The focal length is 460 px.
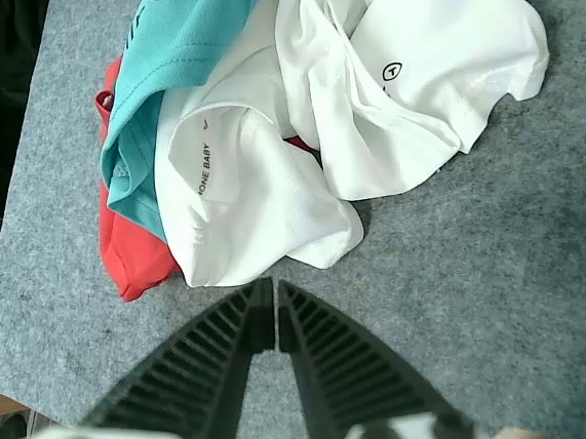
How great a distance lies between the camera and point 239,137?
22.8 cm

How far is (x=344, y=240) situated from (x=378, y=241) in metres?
0.02

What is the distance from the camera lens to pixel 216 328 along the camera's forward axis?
11.0cm

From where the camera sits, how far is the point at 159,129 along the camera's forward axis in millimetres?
220

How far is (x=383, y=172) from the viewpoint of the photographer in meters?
0.24

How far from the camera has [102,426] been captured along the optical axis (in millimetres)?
82

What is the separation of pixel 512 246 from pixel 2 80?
61.8cm

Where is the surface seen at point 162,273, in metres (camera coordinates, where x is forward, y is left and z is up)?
(0.274, 0.077, -0.032)

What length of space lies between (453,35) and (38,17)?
0.41 meters

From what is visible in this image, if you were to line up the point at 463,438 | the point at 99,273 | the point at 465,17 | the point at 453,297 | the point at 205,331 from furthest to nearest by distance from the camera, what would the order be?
1. the point at 99,273
2. the point at 453,297
3. the point at 465,17
4. the point at 205,331
5. the point at 463,438

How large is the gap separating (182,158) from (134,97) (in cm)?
3.1

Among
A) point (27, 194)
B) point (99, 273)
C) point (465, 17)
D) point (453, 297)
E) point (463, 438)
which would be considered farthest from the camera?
point (27, 194)

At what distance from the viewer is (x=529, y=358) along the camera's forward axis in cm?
21.1

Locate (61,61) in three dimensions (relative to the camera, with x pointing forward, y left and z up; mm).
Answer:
(415, 207, 141)

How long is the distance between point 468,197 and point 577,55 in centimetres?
8.3

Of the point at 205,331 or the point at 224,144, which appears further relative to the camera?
the point at 224,144

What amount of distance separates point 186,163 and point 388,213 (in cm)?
11.2

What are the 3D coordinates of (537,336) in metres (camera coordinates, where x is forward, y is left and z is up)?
(0.211, -0.111, -0.053)

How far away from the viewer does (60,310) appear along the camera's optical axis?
14.55 inches

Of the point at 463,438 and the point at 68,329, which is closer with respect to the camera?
the point at 463,438

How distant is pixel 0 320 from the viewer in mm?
404

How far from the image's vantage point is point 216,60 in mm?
196

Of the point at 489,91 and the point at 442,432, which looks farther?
the point at 489,91
